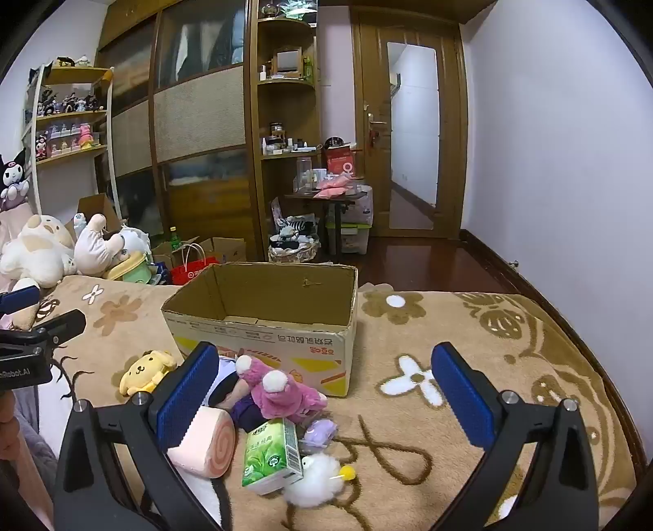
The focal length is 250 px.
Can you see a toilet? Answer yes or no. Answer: no
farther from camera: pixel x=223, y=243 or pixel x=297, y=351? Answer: pixel x=223, y=243
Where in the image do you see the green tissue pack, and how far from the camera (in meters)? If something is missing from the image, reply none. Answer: x=272, y=458, 0.167 m
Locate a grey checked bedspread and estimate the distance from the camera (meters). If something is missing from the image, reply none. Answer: none
